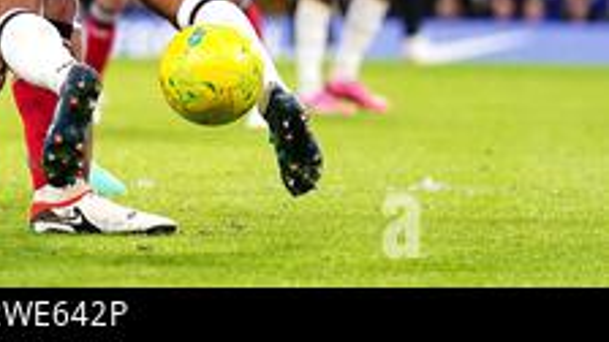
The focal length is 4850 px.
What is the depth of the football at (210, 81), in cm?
1393.0
